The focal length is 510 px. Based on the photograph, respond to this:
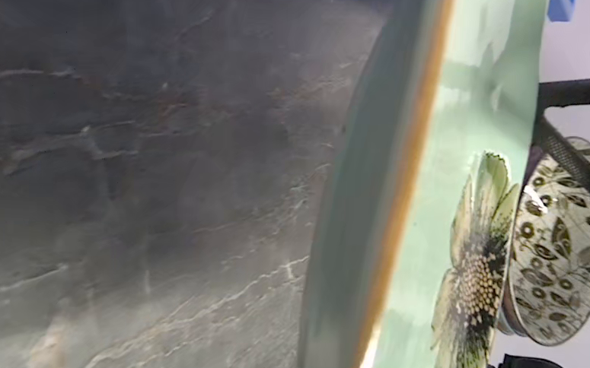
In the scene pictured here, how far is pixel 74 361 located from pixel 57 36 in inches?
4.00

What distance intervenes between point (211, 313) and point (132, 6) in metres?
0.131

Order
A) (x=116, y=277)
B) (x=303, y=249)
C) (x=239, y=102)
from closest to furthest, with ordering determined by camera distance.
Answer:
1. (x=116, y=277)
2. (x=239, y=102)
3. (x=303, y=249)

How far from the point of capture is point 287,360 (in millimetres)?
307

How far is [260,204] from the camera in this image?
255 mm

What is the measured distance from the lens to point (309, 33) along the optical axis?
258 millimetres

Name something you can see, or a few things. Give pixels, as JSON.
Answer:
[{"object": "flower", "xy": [476, 287]}]

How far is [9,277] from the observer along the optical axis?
0.157m

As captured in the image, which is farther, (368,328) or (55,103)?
(55,103)

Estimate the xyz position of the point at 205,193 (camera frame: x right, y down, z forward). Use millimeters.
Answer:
(-37, 2, 220)

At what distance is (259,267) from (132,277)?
0.267 feet

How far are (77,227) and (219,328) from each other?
97 mm

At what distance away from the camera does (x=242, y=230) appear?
247mm

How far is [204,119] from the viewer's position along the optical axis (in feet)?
0.685

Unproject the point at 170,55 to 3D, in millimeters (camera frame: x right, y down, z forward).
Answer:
(-46, -45, 187)

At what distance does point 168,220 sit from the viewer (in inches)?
8.08

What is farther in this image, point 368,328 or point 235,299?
point 235,299

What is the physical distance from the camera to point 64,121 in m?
0.158
